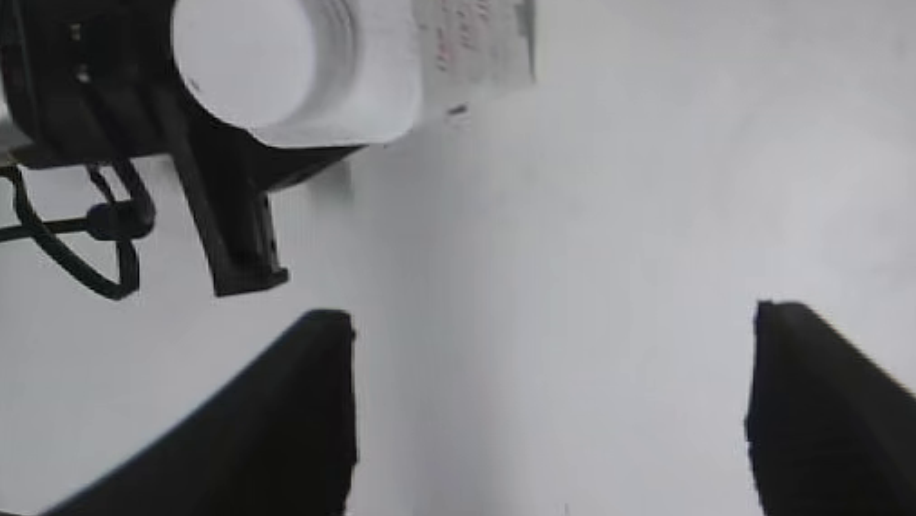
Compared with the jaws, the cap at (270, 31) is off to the left.
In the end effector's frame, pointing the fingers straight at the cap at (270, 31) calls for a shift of 63 mm left and 21 mm up.
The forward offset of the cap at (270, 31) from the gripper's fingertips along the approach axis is 104 mm.
